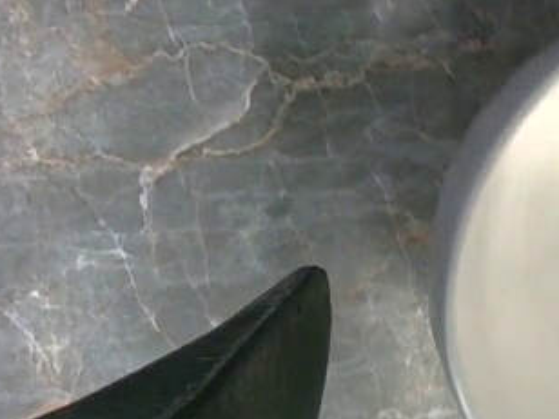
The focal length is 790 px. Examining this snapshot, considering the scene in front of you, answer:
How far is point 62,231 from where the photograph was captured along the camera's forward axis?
0.205 meters

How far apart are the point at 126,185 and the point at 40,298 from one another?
0.113ft

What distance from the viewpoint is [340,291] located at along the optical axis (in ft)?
0.692

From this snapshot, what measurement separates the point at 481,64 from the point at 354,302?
71 millimetres

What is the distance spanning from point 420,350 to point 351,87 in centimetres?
7.5

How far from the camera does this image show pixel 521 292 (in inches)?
8.30

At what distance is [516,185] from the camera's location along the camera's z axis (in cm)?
20.4

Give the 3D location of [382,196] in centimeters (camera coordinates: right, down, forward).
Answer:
(2.7, -0.3, 20.4)

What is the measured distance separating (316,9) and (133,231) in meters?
0.070

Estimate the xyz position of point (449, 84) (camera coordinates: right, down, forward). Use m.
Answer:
(0.043, -0.032, 0.197)

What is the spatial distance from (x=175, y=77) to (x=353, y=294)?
0.233ft

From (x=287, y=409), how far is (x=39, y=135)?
0.107m

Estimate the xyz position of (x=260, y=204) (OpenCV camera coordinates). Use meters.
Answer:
(-0.004, -0.001, 0.204)

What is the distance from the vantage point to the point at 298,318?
125 millimetres

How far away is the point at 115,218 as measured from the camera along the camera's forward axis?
204 millimetres

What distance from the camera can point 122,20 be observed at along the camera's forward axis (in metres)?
0.192

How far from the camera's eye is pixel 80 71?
19.5 cm

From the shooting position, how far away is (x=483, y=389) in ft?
0.491
